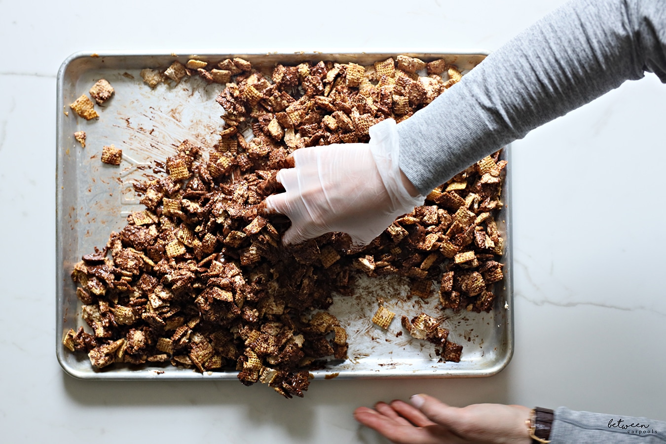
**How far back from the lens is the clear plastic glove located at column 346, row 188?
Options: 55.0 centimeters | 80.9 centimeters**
55.0 centimeters

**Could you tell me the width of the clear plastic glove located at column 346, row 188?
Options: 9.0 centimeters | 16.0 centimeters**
9.0 centimeters

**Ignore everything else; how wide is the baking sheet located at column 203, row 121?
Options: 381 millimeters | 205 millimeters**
381 millimeters

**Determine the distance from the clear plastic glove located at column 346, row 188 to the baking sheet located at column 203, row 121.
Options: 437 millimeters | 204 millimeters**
204 millimeters

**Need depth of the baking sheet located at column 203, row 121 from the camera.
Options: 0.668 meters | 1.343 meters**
0.668 meters

